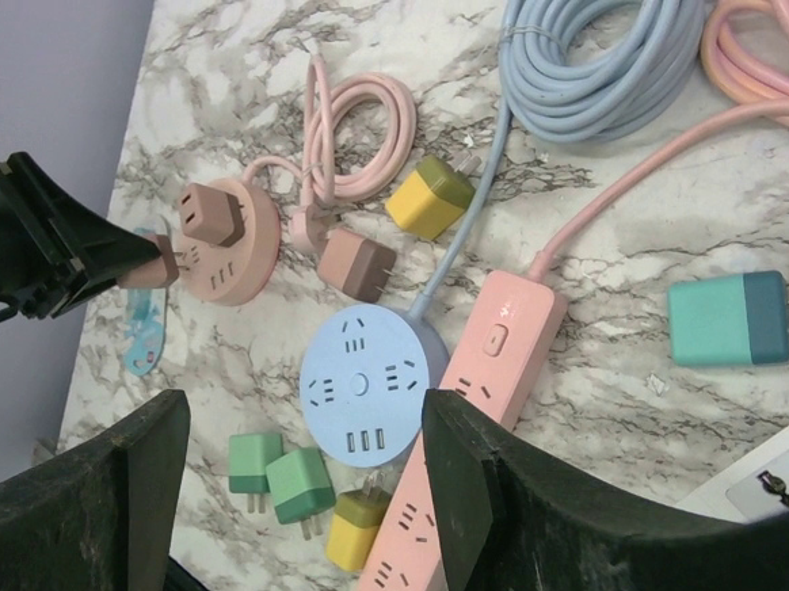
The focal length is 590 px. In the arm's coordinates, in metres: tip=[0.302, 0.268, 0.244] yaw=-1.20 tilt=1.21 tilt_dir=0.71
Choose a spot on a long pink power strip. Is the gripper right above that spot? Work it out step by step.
Long pink power strip: pixel (518, 308)
Spot straight below the gripper: (592, 425)
Offset right in the image ~ -0.024 m
Offset up in the image ~ 0.064 m
Image right, in the arm's axes = (cos(yaw), sin(yaw)) = (cos(-1.20), sin(-1.20)) = (0.362, -0.932)
Image up, in the arm's axes = (-sin(yaw), cos(yaw)) = (0.932, 0.362)
Move = offset right * image right + offset up * image up = -0.024 * (0.362, -0.932) + 0.064 * (0.932, 0.362) = (0.051, 0.046) m
New position = tip + move = (0.302, 0.268) + (0.051, 0.046) = (0.353, 0.314) m
Length of the move = sqrt(0.051**2 + 0.046**2) = 0.069 m
Lined up (within 0.02 m)? 0.069 >= 0.02, so no
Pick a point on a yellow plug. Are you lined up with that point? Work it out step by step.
Yellow plug: pixel (427, 204)
Spot straight below the gripper: (592, 425)
Offset right in the image ~ -0.072 m
Offset up in the image ~ 0.135 m
Image right, in the arm's axes = (cos(yaw), sin(yaw)) = (cos(-1.20), sin(-1.20)) = (0.362, -0.932)
Image up, in the arm's axes = (-sin(yaw), cos(yaw)) = (0.932, 0.362)
Move = offset right * image right + offset up * image up = -0.072 * (0.362, -0.932) + 0.135 * (0.932, 0.362) = (0.100, 0.116) m
New position = tip + move = (0.302, 0.268) + (0.100, 0.116) = (0.402, 0.384) m
Length of the move = sqrt(0.100**2 + 0.116**2) = 0.153 m
Lined up (within 0.02 m)? 0.153 >= 0.02, so no
